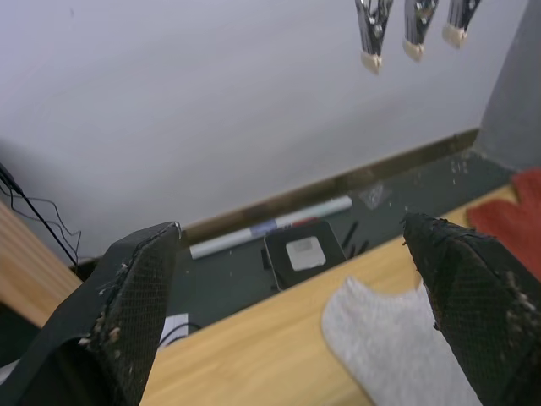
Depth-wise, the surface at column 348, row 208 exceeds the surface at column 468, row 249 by 116.2 centimetres.
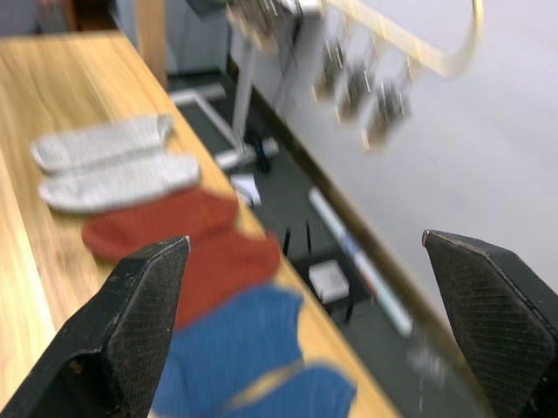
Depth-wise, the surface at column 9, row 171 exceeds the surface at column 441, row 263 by 29.6 centimetres.
